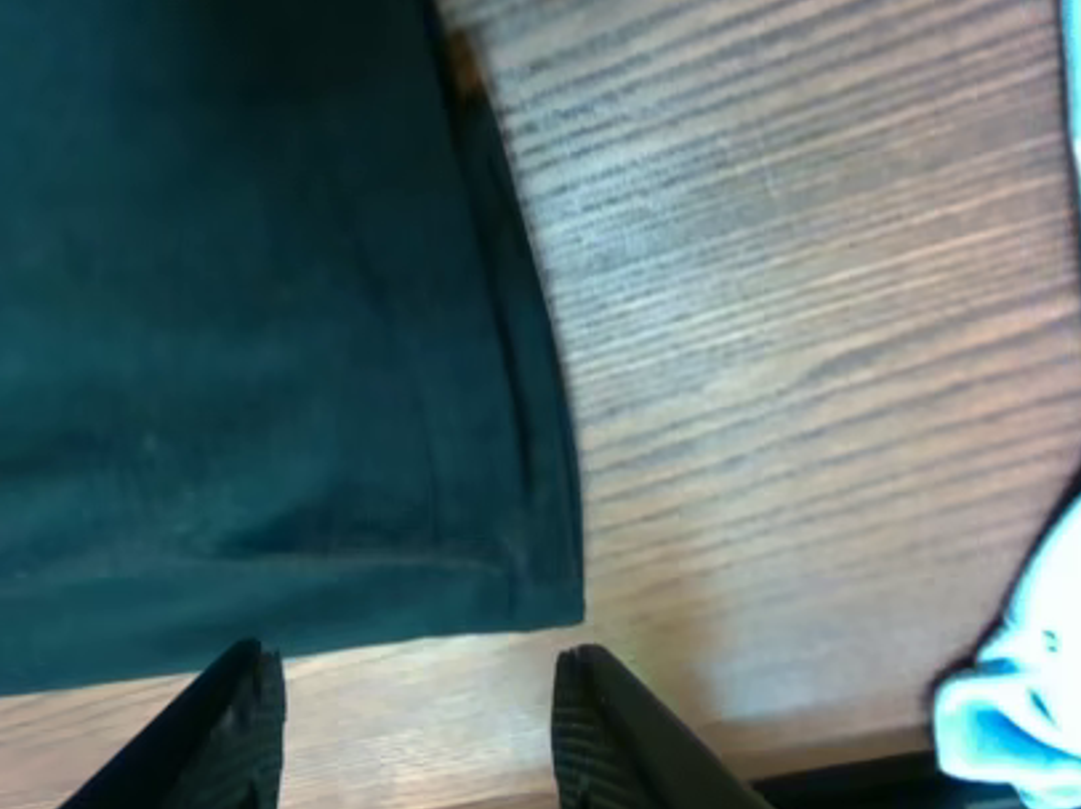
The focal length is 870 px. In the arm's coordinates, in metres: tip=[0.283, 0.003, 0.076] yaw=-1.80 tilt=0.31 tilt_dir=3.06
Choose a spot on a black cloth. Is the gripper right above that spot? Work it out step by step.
Black cloth: at (65, 373)
Spot straight below the gripper: (396, 255)
Error right in the picture ≈ -0.066 m
Error up in the picture ≈ -0.028 m
Picture right, in the arm's axes = (cos(yaw), sin(yaw)) = (cos(-1.80), sin(-1.80)) = (-0.227, -0.974)
Picture up, in the arm's axes = (-sin(yaw), cos(yaw)) = (0.974, -0.227)
Move = error right · picture right + error up · picture up = -0.066 · (-0.227, -0.974) + (-0.028) · (0.974, -0.227) = (-0.012, 0.071) m
Goal = tip + move = (0.283, 0.003) + (-0.012, 0.071) = (0.271, 0.074) m
Distance to move = √((-0.012)² + 0.071²) = 0.072 m
Lined up (within 0.02 m)? 0.072 ≥ 0.02, so no
